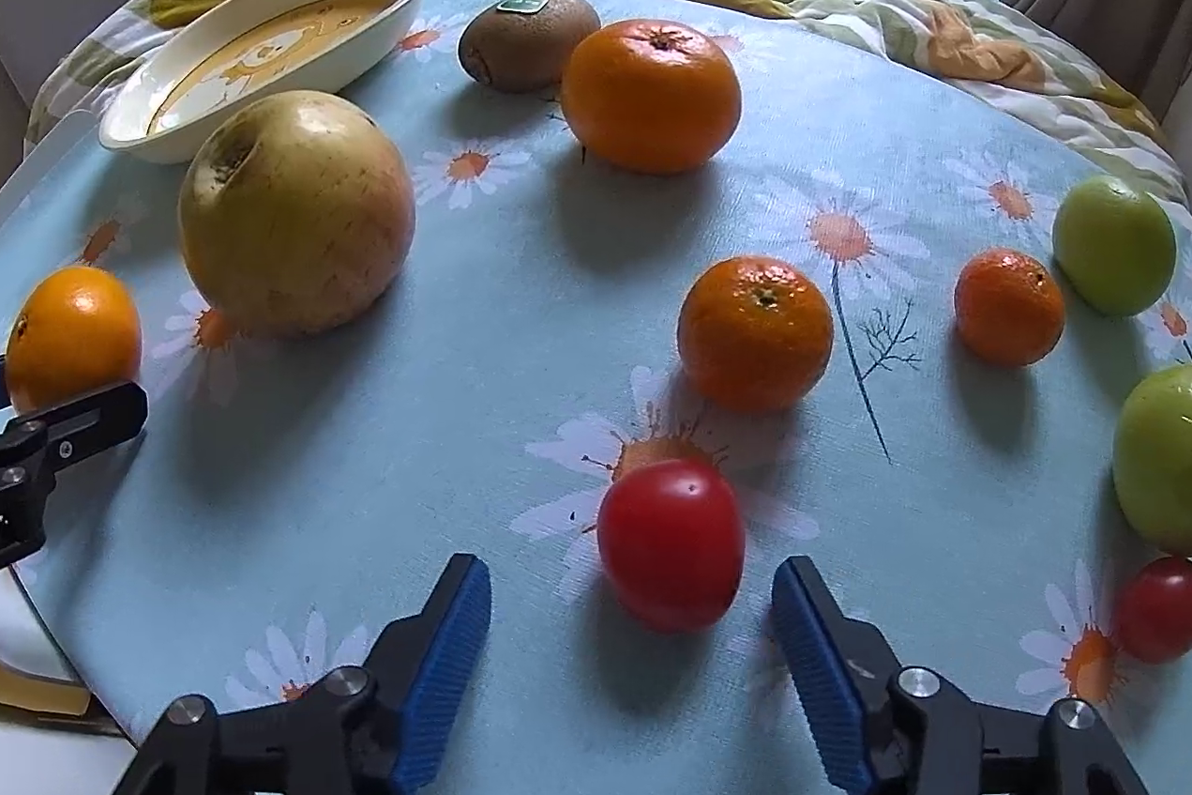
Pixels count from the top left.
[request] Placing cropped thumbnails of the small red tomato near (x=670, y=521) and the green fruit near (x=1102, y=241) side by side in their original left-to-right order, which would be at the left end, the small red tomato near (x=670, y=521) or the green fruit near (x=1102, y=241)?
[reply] the small red tomato
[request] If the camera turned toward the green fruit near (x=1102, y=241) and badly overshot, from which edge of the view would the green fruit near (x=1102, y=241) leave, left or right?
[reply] left
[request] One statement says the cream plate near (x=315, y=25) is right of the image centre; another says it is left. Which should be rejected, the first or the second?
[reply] the first
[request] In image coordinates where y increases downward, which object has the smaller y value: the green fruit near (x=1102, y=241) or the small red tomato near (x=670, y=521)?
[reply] the green fruit
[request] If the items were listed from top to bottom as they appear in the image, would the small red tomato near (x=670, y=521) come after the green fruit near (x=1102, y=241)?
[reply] yes
